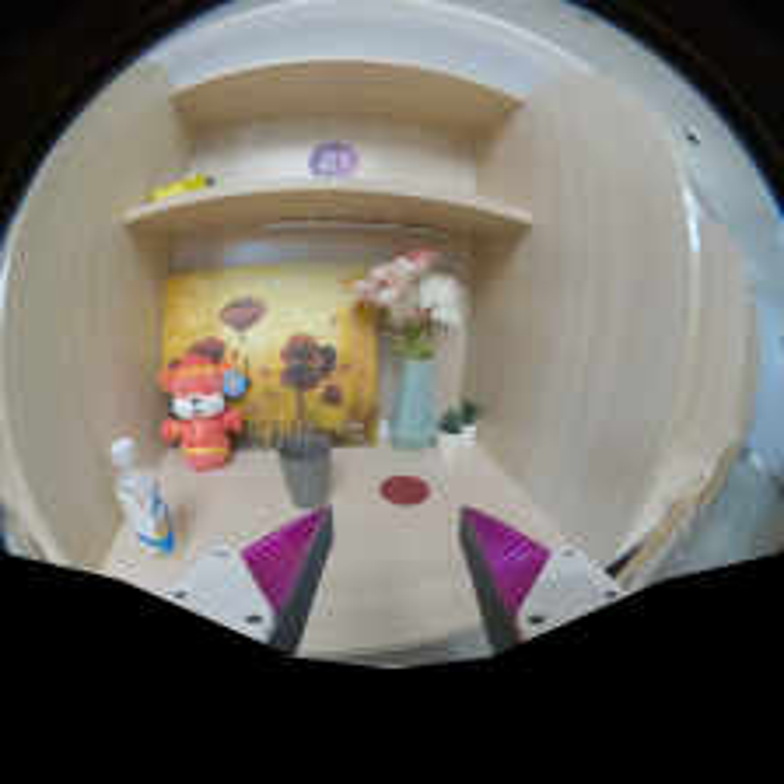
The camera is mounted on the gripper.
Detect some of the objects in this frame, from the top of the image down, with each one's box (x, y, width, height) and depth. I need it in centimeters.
1. pink and white flower bouquet: [354, 248, 112, 112], 53.6 cm
2. poppy flower painting: [161, 262, 217, 186], 62.7 cm
3. red bear figurine: [161, 354, 81, 118], 50.2 cm
4. teal vase: [388, 360, 50, 92], 63.2 cm
5. small potted plant: [462, 399, 21, 49], 68.7 cm
6. small potted plant: [438, 406, 24, 49], 66.4 cm
7. gray cup: [276, 434, 56, 77], 50.6 cm
8. dark red round coaster: [382, 476, 48, 28], 53.9 cm

